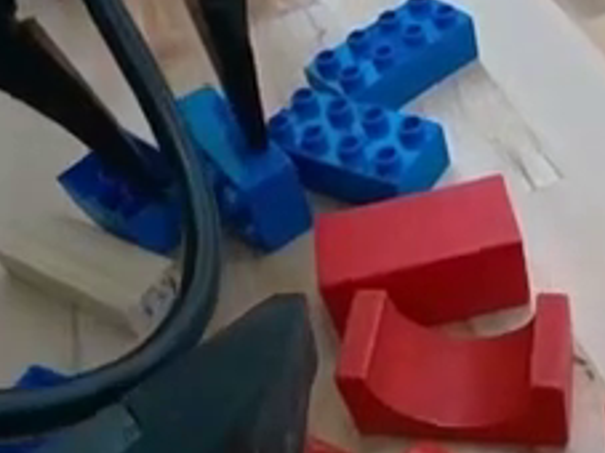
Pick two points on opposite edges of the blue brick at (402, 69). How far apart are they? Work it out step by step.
True span ≈ 3.5 cm
Opposite edges: (374, 24), (418, 95)
Span in the image = √((418 − 374)² + (95 − 24)²) = 84 px
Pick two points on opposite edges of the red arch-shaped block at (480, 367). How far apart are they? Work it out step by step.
True span ≈ 6.0 cm
Opposite edges: (339, 366), (571, 369)
Span in the image = √((571 − 339)² + (369 − 366)²) = 232 px
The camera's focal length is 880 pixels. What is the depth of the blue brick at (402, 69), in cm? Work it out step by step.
Distance = focal length × true span / span in the image = 880 × 3.5 / 84 = 36.7 cm
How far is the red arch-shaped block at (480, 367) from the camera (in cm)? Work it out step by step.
Distance = focal length × true span / span in the image = 880 × 6.0 / 232 = 22.8 cm
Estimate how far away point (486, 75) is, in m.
0.352
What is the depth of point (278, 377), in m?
0.087
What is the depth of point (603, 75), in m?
0.337
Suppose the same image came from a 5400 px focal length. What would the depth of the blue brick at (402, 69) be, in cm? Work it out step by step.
Distance = focal length × true span / span in the image = 5400 × 3.5 / 84 = 225.0 cm
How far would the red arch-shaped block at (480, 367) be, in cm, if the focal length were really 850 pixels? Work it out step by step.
Distance = focal length × true span / span in the image = 850 × 6.0 / 232 = 22.0 cm
